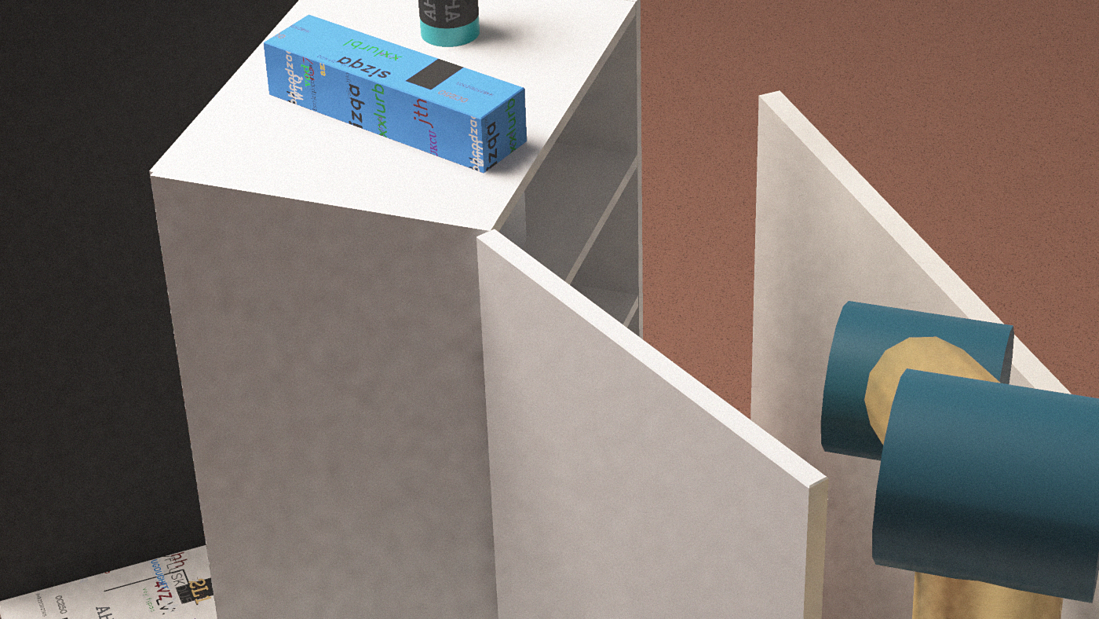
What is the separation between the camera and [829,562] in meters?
2.137

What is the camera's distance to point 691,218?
354.3 centimetres

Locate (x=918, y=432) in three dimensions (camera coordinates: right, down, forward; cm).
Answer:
(17.8, 5.9, 113.5)

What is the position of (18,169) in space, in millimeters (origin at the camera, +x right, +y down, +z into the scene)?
(-402, -106, 1779)

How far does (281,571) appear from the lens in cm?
171.0

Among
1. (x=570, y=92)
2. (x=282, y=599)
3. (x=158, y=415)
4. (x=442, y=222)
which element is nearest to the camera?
(x=442, y=222)

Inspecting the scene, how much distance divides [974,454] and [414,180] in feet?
1.689

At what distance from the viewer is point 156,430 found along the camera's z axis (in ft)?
6.427

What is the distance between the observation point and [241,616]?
1.752 m

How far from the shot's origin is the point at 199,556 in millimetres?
2033

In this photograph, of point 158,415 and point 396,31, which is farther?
point 158,415

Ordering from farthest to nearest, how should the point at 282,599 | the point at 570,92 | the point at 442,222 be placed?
the point at 282,599, the point at 570,92, the point at 442,222

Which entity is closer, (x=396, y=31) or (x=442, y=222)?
(x=442, y=222)

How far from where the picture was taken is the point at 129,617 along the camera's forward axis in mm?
1973

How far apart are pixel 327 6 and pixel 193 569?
1.824 feet

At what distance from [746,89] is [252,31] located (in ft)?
7.007

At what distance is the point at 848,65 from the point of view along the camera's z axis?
12.809ft

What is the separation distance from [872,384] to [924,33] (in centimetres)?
261.7

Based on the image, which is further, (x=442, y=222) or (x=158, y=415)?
(x=158, y=415)

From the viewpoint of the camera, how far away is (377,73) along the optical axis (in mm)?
1551

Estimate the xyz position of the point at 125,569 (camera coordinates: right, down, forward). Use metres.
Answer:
(-0.365, 0.223, 2.023)

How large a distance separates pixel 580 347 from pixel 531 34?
1.133 ft

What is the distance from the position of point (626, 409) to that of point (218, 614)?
50.0 cm
